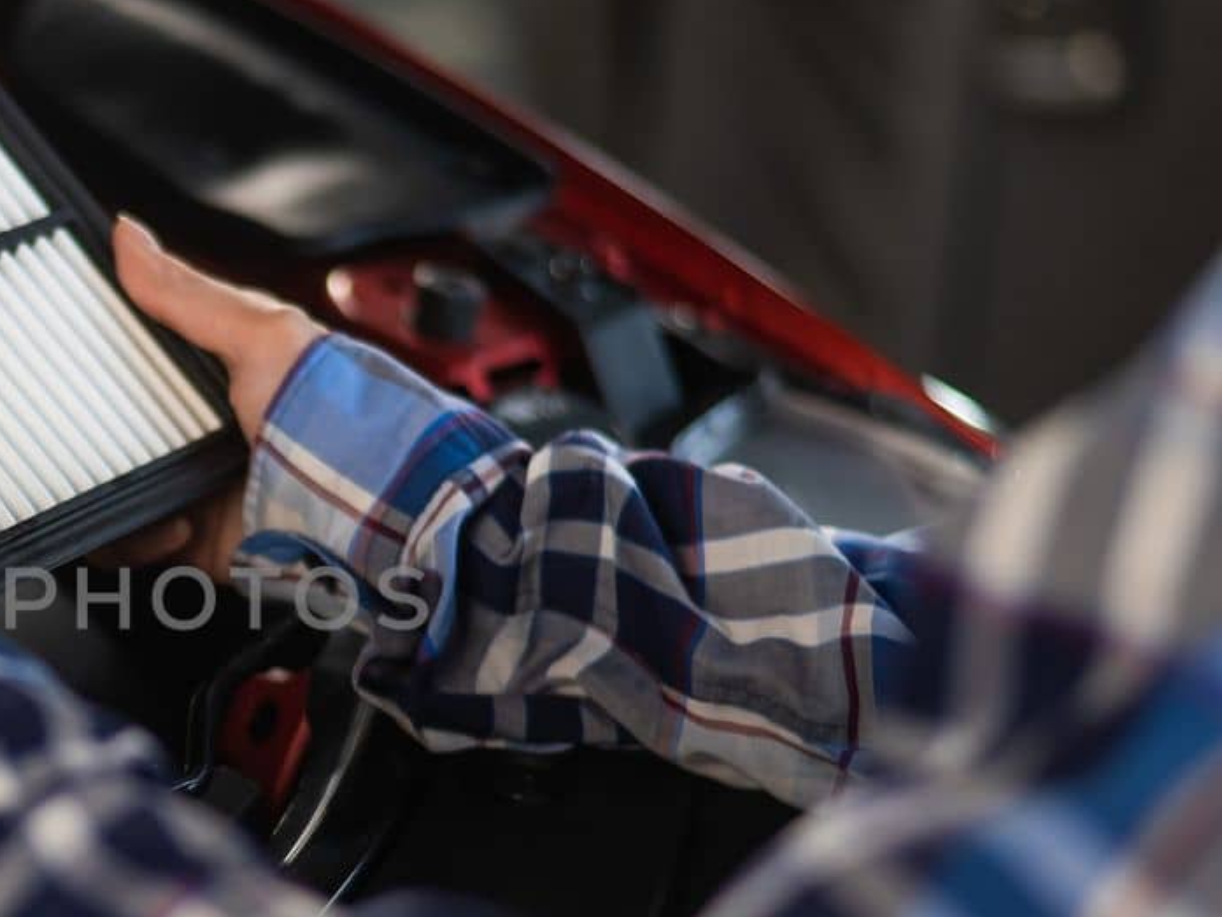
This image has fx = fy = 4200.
Q1. Is the surface at (405, 197) nearer to the point the photo was taken from than the plaid shirt sleeve @ (579, 581)?
A1. No.

Q2. So how much further back is the surface at (702, 400) than the surface at (1001, 735), then? A rough figure will do. Don't use digits.
A2. Seventy centimetres.

Q3. What's the depth to the surface at (321, 158)? A rough figure will do. Don't use digits.
A3. One hundred sixty-three centimetres.

Q4. Find the distance between the plaid shirt sleeve @ (579, 581) and the surface at (321, 158). A rough figure will do. Don't use digits.
A4. Thirty-six centimetres.

